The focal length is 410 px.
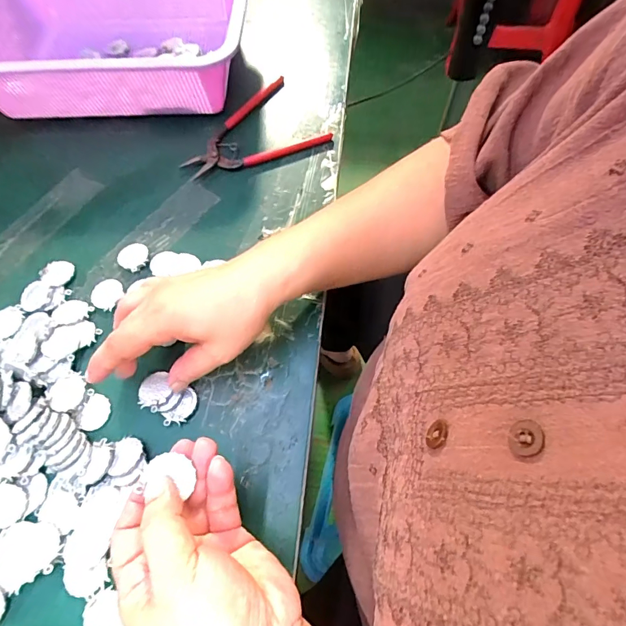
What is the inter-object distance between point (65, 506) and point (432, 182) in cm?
34.4

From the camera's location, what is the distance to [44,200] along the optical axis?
1.353ft

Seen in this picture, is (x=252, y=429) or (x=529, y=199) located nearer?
(x=529, y=199)

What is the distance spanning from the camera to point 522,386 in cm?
15.8

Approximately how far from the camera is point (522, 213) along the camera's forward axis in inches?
7.41

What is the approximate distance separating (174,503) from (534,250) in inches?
8.21

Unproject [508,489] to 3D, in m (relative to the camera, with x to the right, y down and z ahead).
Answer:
(0.069, 0.062, 0.146)

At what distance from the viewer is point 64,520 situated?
0.280 meters

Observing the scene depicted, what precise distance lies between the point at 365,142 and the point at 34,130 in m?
1.242

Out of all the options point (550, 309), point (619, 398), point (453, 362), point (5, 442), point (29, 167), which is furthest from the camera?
point (29, 167)

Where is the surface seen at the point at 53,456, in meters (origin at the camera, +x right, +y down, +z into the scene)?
(-0.182, 0.101, 0.290)

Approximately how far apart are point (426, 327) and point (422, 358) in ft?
0.052

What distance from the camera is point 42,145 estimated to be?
0.437 metres

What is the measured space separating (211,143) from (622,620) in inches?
17.63

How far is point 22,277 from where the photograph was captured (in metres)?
0.371

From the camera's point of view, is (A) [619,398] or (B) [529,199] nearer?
(A) [619,398]

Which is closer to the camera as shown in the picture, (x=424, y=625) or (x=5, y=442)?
(x=424, y=625)

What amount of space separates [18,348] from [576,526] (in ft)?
1.231

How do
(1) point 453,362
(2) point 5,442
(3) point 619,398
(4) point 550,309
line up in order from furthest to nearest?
(2) point 5,442
(1) point 453,362
(4) point 550,309
(3) point 619,398

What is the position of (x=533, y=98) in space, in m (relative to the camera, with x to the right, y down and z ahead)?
(0.128, -0.125, 0.239)

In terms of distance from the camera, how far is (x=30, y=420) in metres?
0.297

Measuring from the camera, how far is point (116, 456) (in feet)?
0.971

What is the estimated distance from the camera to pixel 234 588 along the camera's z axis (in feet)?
0.605
